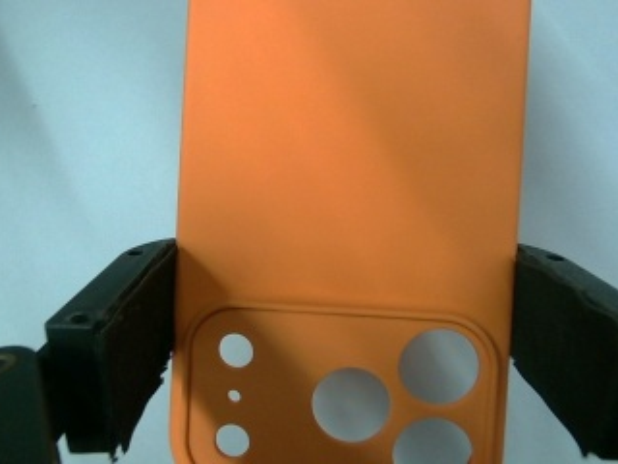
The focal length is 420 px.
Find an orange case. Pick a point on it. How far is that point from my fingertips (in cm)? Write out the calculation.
Where the fingertips would meet: pixel (328, 264), depth ≈ 11.2 cm
Orange case: pixel (354, 120), depth ≈ 7.9 cm
Ahead = object depth − fingertip depth = 7.9 − 11.2 = -3.3 cm
Right of the fingertips ≈ 0.2 cm
Down from the fingertips ≈ -2.9 cm
Distance = √(ahead² + right² + down²) = √((-3.3)² + 0.2² + (-2.9)²) = 4.4 cm
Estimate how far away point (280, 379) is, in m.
0.076
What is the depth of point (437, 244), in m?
0.076
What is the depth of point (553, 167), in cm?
14.8
